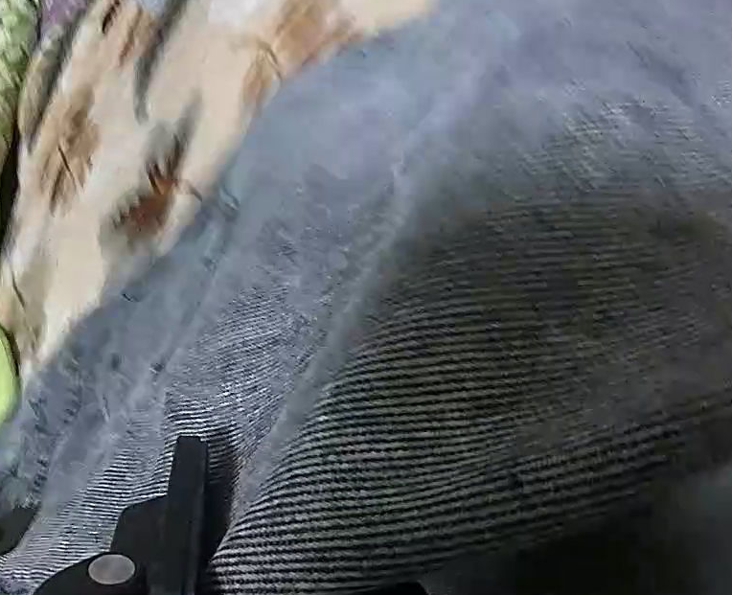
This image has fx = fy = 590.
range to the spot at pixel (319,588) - 73 millimetres
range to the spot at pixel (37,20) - 647 millimetres
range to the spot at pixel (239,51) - 346 millimetres
